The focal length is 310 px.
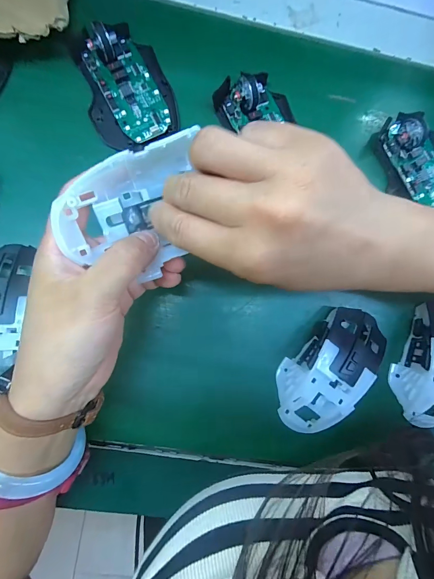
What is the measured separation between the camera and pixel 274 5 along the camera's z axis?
298 millimetres

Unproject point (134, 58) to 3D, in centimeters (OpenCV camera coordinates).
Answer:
(-7.4, -20.6, 27.5)

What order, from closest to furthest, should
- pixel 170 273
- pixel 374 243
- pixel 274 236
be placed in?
pixel 274 236, pixel 374 243, pixel 170 273

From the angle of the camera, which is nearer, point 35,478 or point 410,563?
point 410,563

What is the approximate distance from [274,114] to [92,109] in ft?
0.537

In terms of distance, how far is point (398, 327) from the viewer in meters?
0.294

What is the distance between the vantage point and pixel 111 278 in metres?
0.155

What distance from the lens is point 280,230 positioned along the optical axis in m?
0.125

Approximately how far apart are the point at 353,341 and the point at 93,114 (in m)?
0.298

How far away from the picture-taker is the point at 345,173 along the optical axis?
0.136 m

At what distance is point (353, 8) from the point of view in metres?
0.308

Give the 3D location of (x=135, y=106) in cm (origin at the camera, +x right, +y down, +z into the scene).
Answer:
(-7.1, -16.1, 27.1)

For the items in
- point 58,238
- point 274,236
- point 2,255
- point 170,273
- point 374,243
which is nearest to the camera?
point 274,236

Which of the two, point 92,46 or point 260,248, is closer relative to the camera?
point 260,248

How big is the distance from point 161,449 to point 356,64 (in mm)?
420

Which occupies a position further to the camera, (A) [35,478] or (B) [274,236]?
(A) [35,478]

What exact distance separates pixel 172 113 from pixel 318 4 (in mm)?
188

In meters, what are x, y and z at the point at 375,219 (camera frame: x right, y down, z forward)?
(0.076, -0.033, 0.146)

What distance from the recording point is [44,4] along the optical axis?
255mm

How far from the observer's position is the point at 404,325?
29.3 cm

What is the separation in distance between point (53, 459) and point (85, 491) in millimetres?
85

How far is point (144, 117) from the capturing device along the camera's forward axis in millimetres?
272
